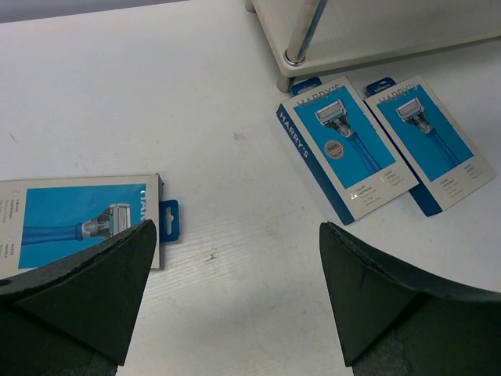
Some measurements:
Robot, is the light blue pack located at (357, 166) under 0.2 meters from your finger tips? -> No.
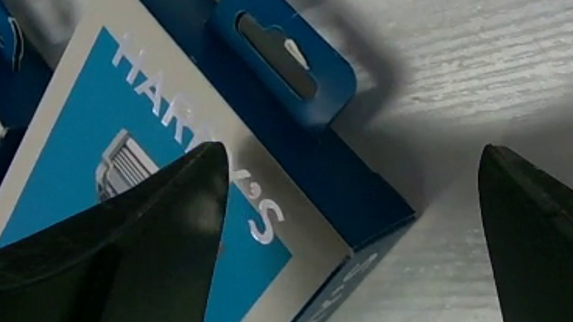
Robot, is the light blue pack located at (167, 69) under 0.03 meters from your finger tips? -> No.
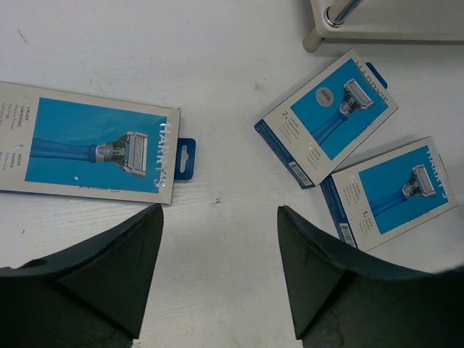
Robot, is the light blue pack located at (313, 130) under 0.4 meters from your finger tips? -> Yes.
